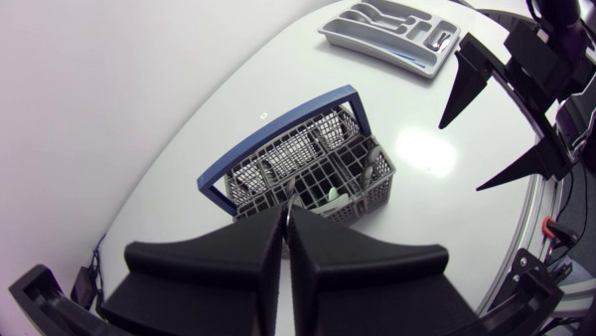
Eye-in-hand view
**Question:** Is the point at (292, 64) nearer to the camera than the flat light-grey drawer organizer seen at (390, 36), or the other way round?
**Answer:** the flat light-grey drawer organizer seen at (390, 36)

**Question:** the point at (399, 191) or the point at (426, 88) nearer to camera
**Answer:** the point at (399, 191)

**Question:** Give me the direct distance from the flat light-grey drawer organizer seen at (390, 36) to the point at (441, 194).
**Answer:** 0.422 m

